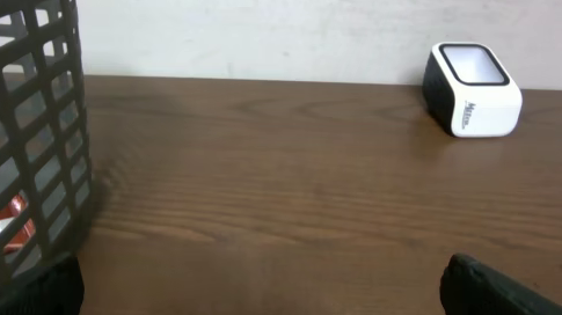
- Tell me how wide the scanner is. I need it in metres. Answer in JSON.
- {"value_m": 0.120}
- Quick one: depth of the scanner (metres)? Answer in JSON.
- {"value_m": 0.446}
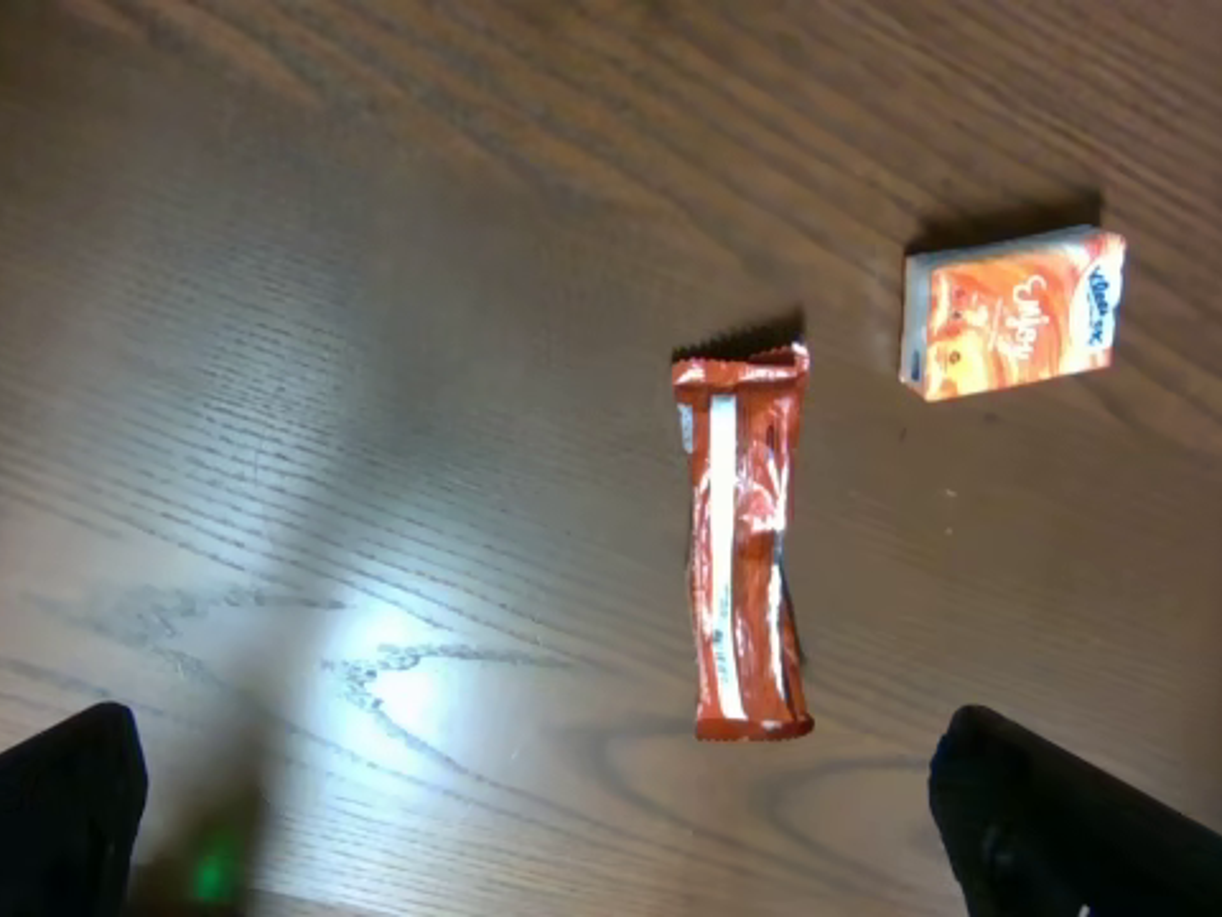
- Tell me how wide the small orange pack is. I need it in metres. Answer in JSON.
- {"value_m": 0.054}
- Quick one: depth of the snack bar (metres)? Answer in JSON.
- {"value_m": 0.338}
